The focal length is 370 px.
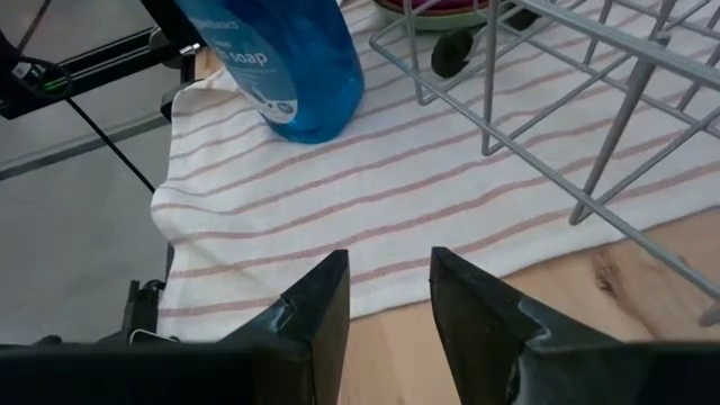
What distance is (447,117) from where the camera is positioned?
0.315 meters

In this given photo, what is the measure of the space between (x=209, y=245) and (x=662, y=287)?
0.993 feet

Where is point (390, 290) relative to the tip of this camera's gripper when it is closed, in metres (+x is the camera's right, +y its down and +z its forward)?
(0.010, 0.043, 0.134)

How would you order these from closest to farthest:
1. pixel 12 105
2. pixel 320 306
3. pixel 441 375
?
pixel 320 306, pixel 441 375, pixel 12 105

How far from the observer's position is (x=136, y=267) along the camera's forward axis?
1.268 m

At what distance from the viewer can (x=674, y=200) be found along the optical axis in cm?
23.2

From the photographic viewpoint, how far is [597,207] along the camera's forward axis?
163 mm

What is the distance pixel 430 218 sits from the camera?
0.266 metres

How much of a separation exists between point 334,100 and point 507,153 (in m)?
0.150

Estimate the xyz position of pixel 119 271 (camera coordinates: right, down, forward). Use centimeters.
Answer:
(-85.6, 25.8, 127.6)

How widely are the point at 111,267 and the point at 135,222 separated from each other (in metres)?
0.183

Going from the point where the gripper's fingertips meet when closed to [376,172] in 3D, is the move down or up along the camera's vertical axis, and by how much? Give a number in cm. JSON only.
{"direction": "up", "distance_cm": 4.0}

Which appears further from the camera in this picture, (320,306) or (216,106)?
(216,106)

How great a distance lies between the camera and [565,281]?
0.222m

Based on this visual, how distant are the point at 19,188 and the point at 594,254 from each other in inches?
91.55

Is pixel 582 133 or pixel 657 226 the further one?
pixel 582 133

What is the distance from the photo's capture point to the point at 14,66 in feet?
1.595

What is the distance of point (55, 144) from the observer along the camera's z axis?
1.834 metres

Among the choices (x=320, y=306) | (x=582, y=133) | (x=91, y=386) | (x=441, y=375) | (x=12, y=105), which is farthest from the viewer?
(x=12, y=105)

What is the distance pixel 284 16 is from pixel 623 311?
28.4 centimetres

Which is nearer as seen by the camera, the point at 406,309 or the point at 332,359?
the point at 332,359

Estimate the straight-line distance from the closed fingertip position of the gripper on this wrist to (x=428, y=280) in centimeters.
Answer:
14.1

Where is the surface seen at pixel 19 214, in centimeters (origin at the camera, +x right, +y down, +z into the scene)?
(-152.9, 6.9, 160.7)

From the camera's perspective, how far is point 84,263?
52.84 inches

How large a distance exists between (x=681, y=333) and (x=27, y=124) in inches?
109.98

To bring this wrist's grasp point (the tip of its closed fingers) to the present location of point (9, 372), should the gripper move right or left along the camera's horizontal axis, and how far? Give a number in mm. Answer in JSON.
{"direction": "left", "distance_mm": 42}

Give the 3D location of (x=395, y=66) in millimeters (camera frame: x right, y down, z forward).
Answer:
(36, -135, 368)
